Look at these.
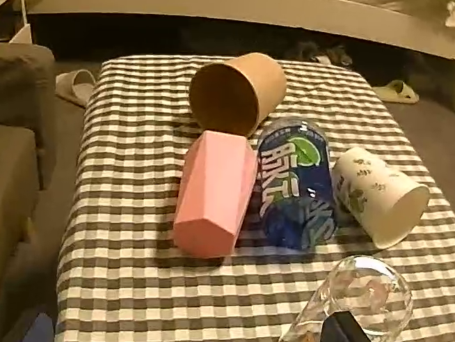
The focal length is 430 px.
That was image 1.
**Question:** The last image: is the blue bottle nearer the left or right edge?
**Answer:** right

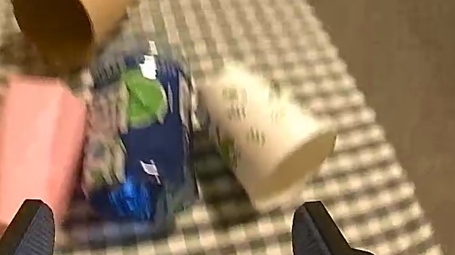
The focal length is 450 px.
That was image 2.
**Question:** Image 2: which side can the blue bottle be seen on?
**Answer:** left

